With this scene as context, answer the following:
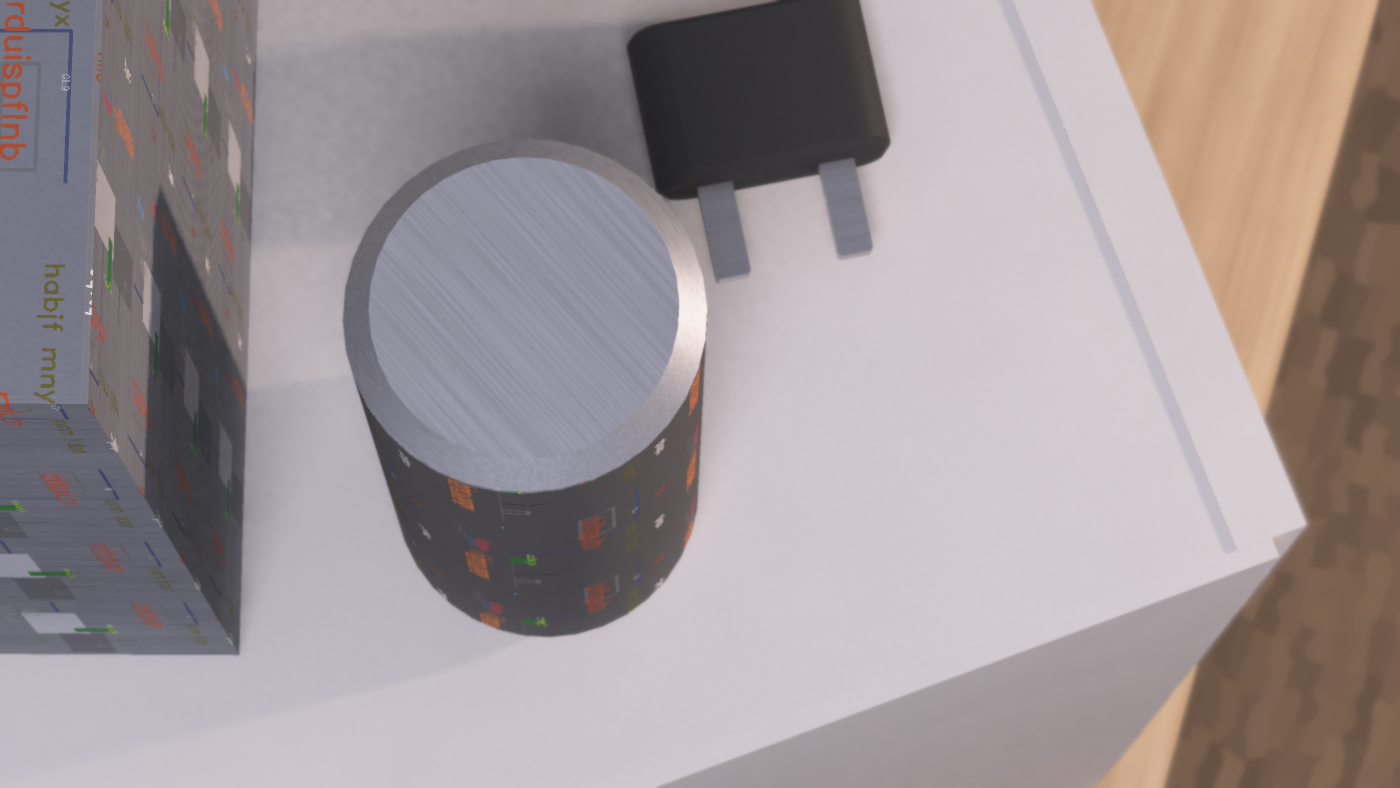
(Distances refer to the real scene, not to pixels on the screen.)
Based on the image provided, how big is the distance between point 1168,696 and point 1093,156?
0.590 feet

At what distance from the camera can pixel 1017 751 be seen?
87.8 centimetres

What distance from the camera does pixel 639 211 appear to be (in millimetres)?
601

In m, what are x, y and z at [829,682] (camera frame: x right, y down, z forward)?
(0.023, 0.050, 0.721)

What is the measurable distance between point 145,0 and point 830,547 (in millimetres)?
193

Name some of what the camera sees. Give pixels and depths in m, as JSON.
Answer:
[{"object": "plug", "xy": [761, 114], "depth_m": 0.727}]

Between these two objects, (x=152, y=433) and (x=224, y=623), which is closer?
(x=152, y=433)

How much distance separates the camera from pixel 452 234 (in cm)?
59.9

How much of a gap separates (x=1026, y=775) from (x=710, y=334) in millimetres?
233

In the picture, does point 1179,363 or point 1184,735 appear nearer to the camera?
point 1179,363

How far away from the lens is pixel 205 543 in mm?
665

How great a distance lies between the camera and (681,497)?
66.7 centimetres

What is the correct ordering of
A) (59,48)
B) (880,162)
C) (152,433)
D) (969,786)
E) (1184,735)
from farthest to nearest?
1. (1184,735)
2. (969,786)
3. (880,162)
4. (152,433)
5. (59,48)

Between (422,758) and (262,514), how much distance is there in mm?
52

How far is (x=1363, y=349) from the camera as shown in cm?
192.9

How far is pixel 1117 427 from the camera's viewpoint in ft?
2.400

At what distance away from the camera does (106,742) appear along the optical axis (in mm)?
717

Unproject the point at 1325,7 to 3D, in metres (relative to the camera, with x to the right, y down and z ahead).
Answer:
(0.162, -0.100, 1.070)
